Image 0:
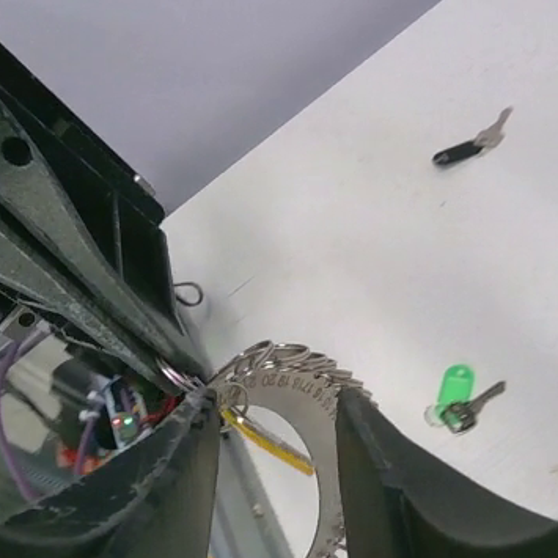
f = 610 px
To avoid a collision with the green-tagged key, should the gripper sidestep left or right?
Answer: left
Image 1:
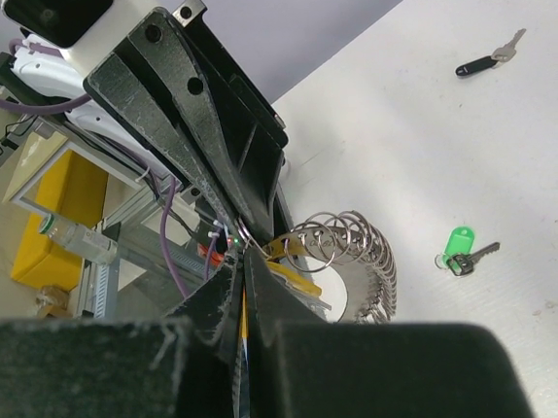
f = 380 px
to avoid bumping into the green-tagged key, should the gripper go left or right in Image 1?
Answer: left
